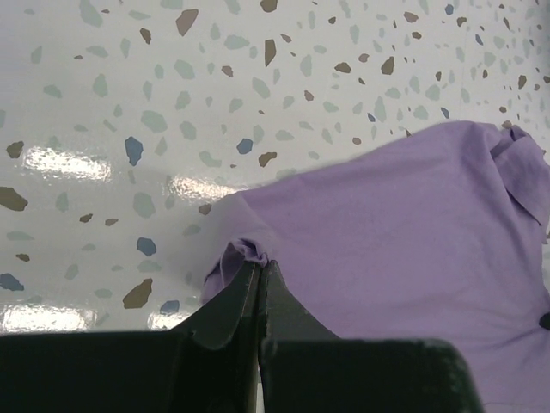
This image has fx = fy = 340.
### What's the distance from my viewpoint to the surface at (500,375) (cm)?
Approximately 40.9 cm.

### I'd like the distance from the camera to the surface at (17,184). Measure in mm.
It's 223 mm away.

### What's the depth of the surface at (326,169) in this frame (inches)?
The surface at (326,169) sits about 12.4 in away.

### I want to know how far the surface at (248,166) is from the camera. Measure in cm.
Depth: 28.9 cm.

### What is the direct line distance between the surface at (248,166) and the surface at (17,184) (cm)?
Just about 16.5 cm.

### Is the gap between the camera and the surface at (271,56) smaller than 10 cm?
no

